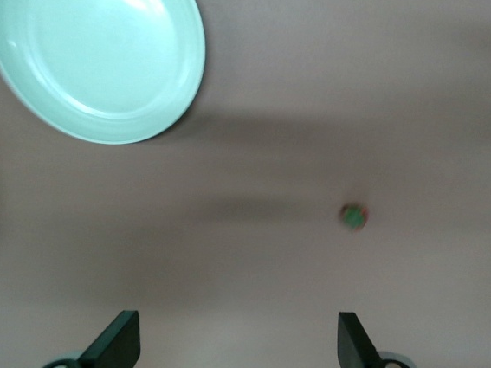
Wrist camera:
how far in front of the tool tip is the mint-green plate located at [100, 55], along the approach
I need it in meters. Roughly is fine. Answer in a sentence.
Measured along the approach axis, the fingertips are short of the mint-green plate located at [100, 55] by 0.19 meters.

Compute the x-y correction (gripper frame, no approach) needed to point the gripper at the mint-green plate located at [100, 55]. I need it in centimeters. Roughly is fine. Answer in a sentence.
Aligning the claw with the mint-green plate located at [100, 55] in the end effector's frame takes 15 centimeters left and 18 centimeters up.

